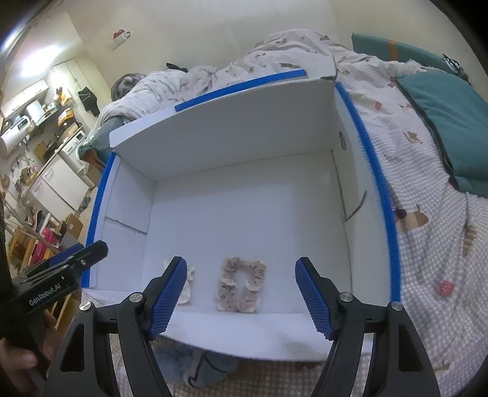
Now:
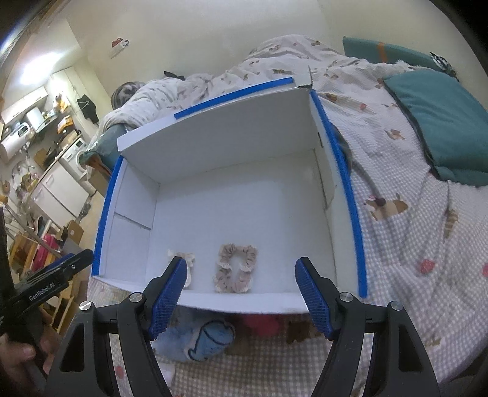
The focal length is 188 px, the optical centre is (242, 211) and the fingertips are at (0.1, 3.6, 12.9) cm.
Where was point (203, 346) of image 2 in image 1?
[204, 374]
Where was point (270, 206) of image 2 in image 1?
[281, 215]
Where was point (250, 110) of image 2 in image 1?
[263, 102]
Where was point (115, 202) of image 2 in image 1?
[106, 204]
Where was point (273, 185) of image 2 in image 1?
[285, 189]
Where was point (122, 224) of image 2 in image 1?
[113, 229]
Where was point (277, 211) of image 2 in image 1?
[289, 220]
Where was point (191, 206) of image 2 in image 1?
[190, 210]
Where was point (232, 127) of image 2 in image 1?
[241, 121]
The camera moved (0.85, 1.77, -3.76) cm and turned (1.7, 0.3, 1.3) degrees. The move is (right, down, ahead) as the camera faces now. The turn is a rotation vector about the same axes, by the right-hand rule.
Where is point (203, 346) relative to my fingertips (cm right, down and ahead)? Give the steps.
In image 1: (204, 374)
Lens distortion: too large to triangulate
Depth ≈ 16.1 cm
Right of the camera ≈ -4.2 cm
Down from the camera ≈ 14.4 cm
From the fingertips = (right, down, depth) − fingertips = (-4.2, 14.4, 16.1) − (0.1, 3.6, 12.9) = (-4.3, 10.8, 3.2) cm
Between the fingers? no
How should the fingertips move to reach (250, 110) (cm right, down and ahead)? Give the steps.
In image 1: (263, 102)
Lens distortion: too large to triangulate
Depth ≈ 22.2 cm
Right of the camera ≈ 1.0 cm
Down from the camera ≈ -13.3 cm
From the fingertips = (right, down, depth) − fingertips = (1.0, -13.3, 22.2) − (0.1, 3.6, 12.9) = (0.9, -16.9, 9.3) cm
Between the fingers? no
